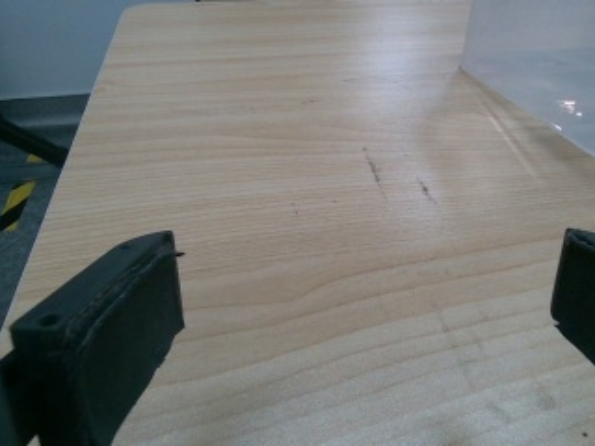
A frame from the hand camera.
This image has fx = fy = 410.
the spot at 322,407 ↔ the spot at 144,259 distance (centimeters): 11.0
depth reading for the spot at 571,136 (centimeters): 28.0
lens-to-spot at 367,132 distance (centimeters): 29.3
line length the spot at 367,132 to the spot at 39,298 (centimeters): 22.1
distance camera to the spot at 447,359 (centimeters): 17.1
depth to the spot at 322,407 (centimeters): 15.9
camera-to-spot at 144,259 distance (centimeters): 8.1
